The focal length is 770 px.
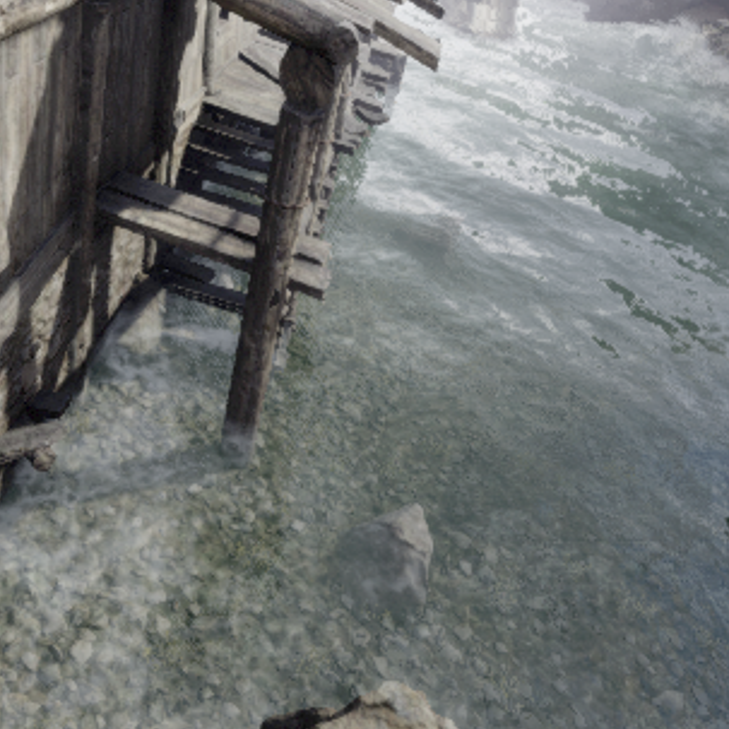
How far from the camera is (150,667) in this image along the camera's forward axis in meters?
7.13

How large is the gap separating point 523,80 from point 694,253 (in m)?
12.8

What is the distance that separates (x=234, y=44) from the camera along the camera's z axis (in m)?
13.7

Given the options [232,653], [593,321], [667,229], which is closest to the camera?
[232,653]

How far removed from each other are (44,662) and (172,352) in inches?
188

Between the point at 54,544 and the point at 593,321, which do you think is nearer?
the point at 54,544

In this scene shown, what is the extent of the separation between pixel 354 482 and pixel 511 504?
2.20 m

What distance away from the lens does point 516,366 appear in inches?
523

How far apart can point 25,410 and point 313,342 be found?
5226 mm

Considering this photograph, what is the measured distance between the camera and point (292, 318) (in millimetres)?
11086

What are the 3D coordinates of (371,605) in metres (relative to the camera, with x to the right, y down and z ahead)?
(0.04, 2.60, 8.51)

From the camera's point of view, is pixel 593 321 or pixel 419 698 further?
pixel 593 321

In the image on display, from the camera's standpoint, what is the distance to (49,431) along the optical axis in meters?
7.24

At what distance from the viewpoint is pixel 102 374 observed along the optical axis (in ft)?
32.0

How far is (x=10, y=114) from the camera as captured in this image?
5.70m

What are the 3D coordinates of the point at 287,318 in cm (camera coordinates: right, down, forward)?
(-115, -68, 1106)

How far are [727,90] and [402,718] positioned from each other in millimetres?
33075

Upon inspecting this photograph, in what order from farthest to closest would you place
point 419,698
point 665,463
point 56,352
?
point 665,463 > point 56,352 > point 419,698

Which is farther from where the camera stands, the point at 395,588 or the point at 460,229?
the point at 460,229

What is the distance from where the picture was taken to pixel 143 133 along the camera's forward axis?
9.18m

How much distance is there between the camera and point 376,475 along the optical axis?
10201mm

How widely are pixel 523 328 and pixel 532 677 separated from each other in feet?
23.5

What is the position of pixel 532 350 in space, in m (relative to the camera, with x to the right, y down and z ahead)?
(2.89, -0.28, 13.87)
